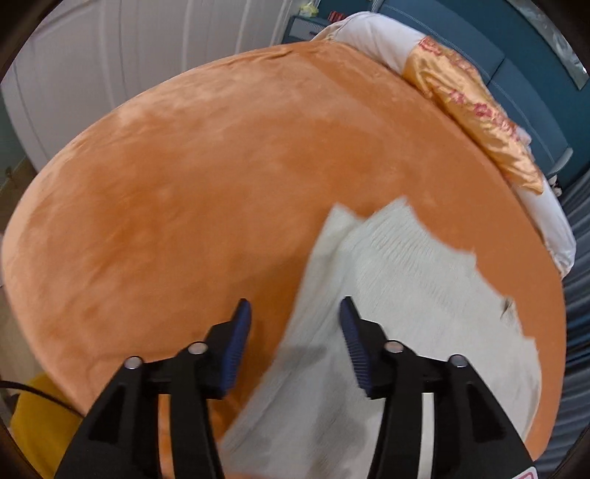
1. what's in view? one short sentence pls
An orange bed cover, a pale grey cloth, pillows, a blue headboard, a white panelled door or cabinet, something yellow at the lower left, and black gripper fingers.
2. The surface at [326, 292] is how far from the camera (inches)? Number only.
6.2
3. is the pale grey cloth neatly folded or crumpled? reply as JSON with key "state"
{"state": "crumpled"}
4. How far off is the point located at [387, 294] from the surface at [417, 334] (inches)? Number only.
1.9
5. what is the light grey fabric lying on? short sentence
The light grey fabric is lying on the orange bed cover.
